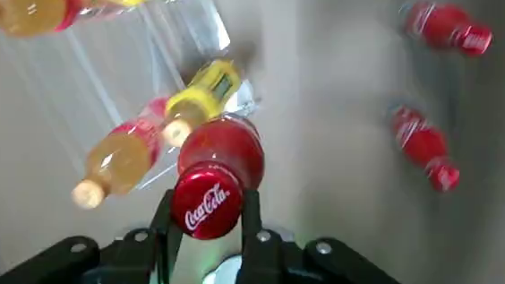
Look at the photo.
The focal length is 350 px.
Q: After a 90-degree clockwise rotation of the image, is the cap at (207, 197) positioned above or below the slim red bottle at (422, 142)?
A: Above
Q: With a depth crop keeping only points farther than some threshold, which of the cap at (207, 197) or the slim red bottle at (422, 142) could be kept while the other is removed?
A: The slim red bottle
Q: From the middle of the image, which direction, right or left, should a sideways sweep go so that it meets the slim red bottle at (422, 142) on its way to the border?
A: Right
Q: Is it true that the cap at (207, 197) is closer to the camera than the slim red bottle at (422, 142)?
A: Yes
